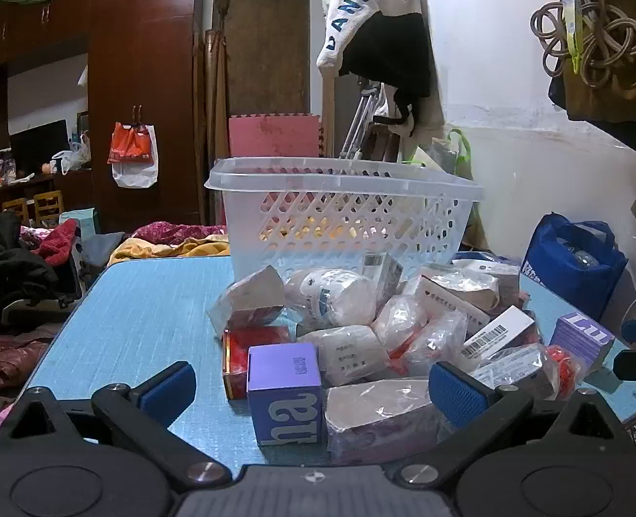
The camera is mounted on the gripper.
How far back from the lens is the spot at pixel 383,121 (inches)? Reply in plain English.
The distance between the camera and the spot at pixel 383,121 comes out to 59.8 in.
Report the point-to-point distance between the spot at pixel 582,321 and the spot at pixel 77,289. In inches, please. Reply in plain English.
From the spot at pixel 582,321 to the spot at pixel 77,289 it is 44.0 in.
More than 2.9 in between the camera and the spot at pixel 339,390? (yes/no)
yes
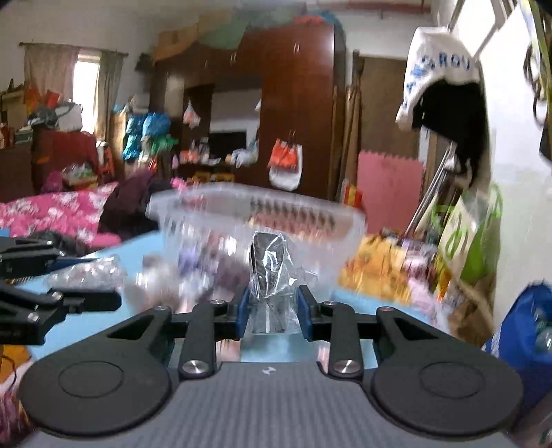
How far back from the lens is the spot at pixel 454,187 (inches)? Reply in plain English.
The distance between the camera and the spot at pixel 454,187 comes out to 51.0 in.
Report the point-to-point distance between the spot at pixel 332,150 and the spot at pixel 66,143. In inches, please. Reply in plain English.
From the spot at pixel 332,150 to the spot at pixel 66,143 it is 117.5 in.
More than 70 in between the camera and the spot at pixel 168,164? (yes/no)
yes
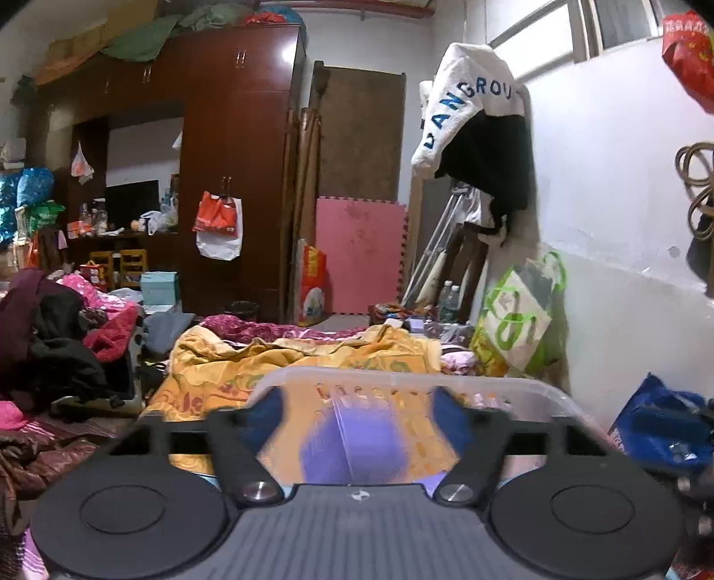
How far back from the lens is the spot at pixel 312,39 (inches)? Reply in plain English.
The distance between the camera and the spot at pixel 312,39 comes out to 83.0 in.
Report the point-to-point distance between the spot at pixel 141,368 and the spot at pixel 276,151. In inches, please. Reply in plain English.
From the spot at pixel 141,368 to the spot at pixel 276,151 it is 67.1 in.
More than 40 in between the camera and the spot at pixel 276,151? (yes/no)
yes
